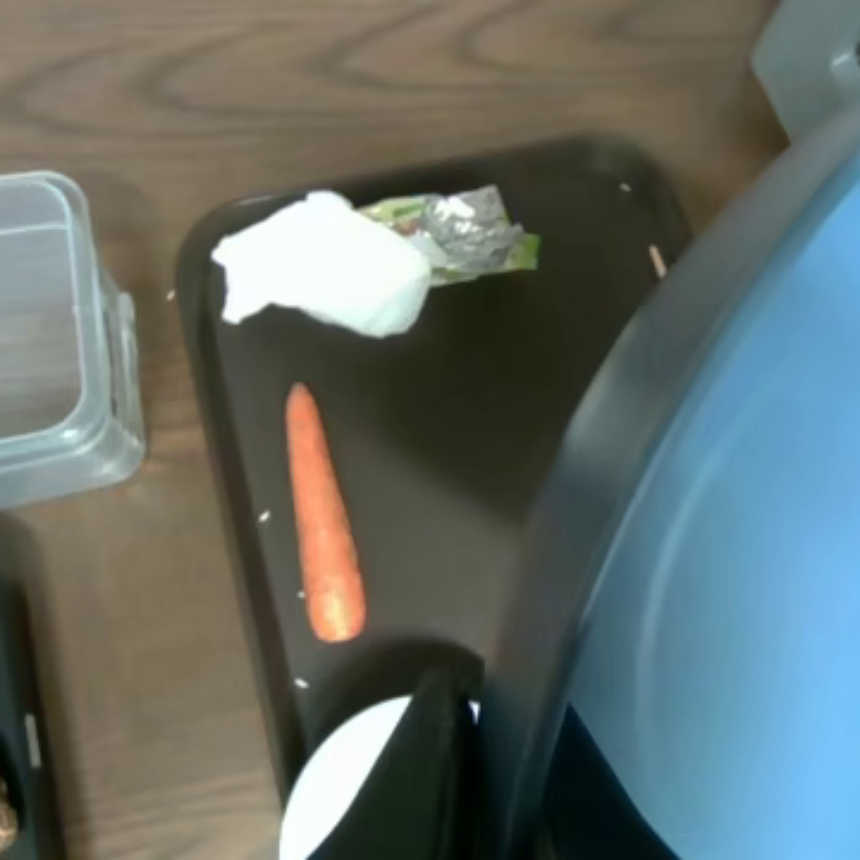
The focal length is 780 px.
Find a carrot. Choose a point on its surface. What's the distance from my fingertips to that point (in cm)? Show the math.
Where the fingertips would meet: at (483, 705), depth ~ 9.5 cm
Carrot: at (328, 550), depth ~ 37.9 cm
Ahead = object depth - fingertip depth = 37.9 - 9.5 = 28.4 cm
Right of the fingertips ~ -7.8 cm
Down from the fingertips ~ 2.5 cm
Straight-line distance = sqrt(ahead**2 + right**2 + down**2) = sqrt(28.4**2 + (-7.8)**2 + 2.5**2) = 29.6 cm
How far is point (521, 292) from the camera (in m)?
0.461
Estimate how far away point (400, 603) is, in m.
0.398
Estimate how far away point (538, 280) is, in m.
0.464
